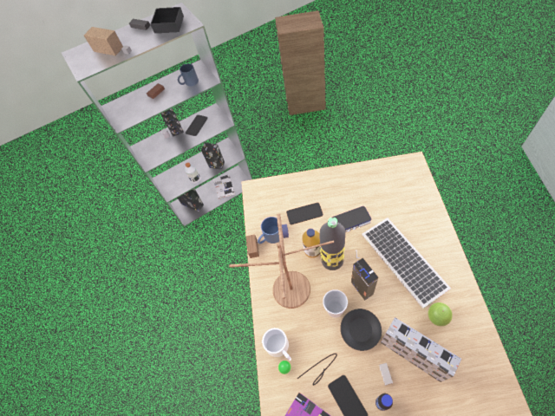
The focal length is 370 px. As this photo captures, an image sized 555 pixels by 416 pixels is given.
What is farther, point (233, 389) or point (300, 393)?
point (233, 389)

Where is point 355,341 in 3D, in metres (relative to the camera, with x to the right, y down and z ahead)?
(0.271, 0.459, 1.263)

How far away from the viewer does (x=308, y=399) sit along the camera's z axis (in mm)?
1173

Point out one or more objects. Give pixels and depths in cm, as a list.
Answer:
- box [421,351]: 108.2 cm
- mug [270,228]: 153.6 cm
- cup [335,302]: 134.1 cm
- plate [361,329]: 128.1 cm

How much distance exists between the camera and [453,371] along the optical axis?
1042 millimetres

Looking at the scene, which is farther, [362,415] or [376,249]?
[376,249]

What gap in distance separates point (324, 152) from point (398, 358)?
182.8 centimetres

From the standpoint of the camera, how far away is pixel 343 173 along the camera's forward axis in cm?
163.5

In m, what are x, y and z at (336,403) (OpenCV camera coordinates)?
(0.190, 0.624, 1.174)

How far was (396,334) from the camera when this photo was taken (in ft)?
3.66

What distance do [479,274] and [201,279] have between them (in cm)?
171.1

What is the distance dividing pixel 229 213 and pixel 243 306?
26.38 inches

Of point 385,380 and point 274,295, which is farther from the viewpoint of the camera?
point 274,295

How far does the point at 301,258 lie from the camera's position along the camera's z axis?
1453mm

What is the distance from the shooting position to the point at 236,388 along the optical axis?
6.669 ft

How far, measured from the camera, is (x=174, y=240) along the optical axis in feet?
8.41

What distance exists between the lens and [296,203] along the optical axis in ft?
5.21

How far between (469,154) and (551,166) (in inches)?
20.14
